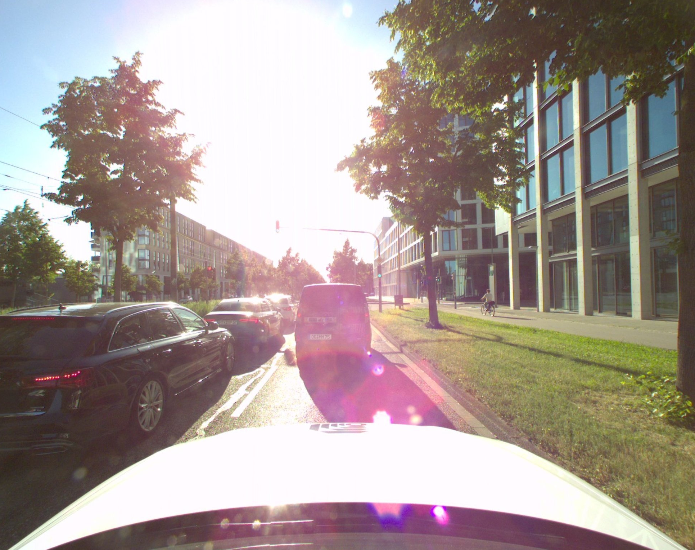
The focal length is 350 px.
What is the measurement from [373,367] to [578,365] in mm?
3842

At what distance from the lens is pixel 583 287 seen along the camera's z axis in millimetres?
21049

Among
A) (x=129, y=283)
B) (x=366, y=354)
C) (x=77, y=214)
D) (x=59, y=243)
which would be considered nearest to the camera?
(x=366, y=354)

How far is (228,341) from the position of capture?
627cm

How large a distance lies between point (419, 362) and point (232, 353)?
12.6ft

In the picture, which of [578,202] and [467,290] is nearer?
[578,202]

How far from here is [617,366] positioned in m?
6.43

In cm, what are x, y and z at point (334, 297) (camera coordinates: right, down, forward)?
(-30, 50, 770)

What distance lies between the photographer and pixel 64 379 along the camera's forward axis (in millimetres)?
2809

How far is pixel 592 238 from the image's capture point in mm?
25344

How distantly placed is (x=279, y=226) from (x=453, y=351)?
57.7 ft

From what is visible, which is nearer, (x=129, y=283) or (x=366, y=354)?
(x=366, y=354)

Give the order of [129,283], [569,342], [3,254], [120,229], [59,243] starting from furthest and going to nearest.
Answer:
[129,283], [3,254], [59,243], [120,229], [569,342]

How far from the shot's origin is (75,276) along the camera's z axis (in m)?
41.4

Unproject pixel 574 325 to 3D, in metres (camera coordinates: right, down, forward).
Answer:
(9.76, 2.19, 15.34)

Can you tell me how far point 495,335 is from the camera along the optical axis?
1111 centimetres

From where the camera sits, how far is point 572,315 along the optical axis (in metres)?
20.2

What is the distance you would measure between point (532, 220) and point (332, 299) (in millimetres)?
24965

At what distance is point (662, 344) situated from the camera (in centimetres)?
1001

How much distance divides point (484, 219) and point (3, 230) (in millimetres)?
54028

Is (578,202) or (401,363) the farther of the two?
(578,202)

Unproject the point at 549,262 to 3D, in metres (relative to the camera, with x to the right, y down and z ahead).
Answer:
(14.06, -0.79, 25.04)

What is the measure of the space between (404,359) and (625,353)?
15.6 feet
